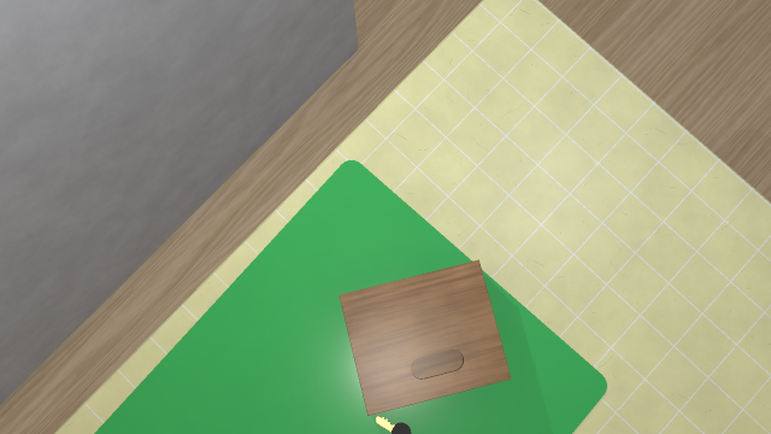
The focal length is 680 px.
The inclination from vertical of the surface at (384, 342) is 90°.
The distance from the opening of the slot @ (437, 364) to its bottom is 10 millimeters.
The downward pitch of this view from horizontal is 82°.
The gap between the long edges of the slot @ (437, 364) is 20 millimeters.
